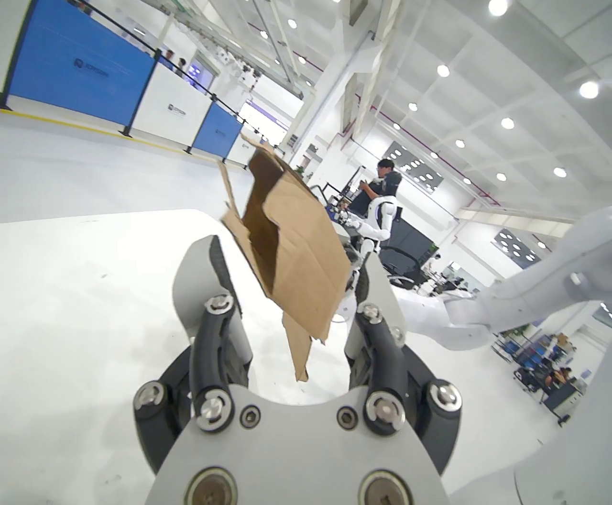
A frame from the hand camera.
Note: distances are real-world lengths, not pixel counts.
Please determine how far apart the spot at pixel (161, 333) and the spot at pixel (255, 116) are.
23.8 feet.
Please determine how far apart the spot at pixel (119, 91) and the spot at pixel (204, 53) are.
13.2 feet.
Please determine how far apart the spot at pixel (101, 463) and the spot at pixel (309, 36) are.
25.8 feet.
Distance from camera: which is greater, the spot at pixel (119, 91) or the spot at pixel (73, 342)?
The spot at pixel (119, 91).
From the camera's point of view, is the spot at pixel (204, 53) more than 7.2 feet away? Write 1 for yes and 0 for no.
1
Estimate the camera's range to the spot at pixel (255, 116).
20.5 feet.
Which one is more in the foreground, the spot at pixel (309, 36) or the spot at pixel (101, 463)?
The spot at pixel (101, 463).
The spot at pixel (161, 333) is how far from the camera?
1.0 feet.
